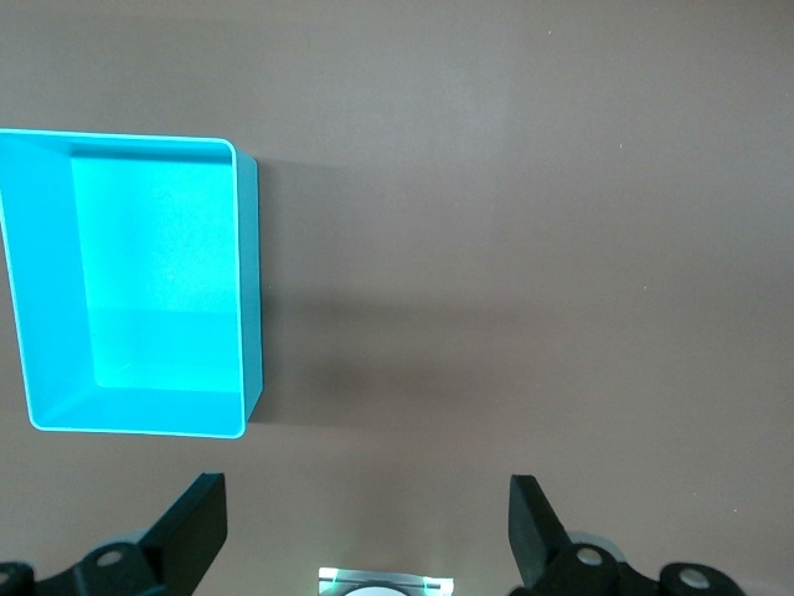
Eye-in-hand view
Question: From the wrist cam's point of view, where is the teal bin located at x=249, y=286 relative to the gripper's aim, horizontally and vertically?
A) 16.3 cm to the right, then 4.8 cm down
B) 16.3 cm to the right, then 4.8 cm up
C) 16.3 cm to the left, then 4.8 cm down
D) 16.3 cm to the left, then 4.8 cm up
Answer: D

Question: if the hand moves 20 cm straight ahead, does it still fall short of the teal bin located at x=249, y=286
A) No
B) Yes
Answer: B

